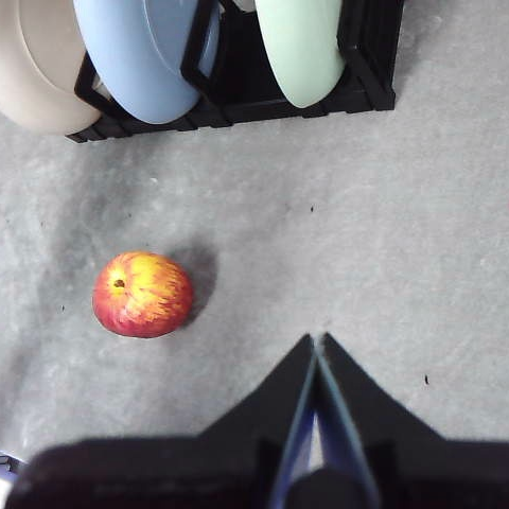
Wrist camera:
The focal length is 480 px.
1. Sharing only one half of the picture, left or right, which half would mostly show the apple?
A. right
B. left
B
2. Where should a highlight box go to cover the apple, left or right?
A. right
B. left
B
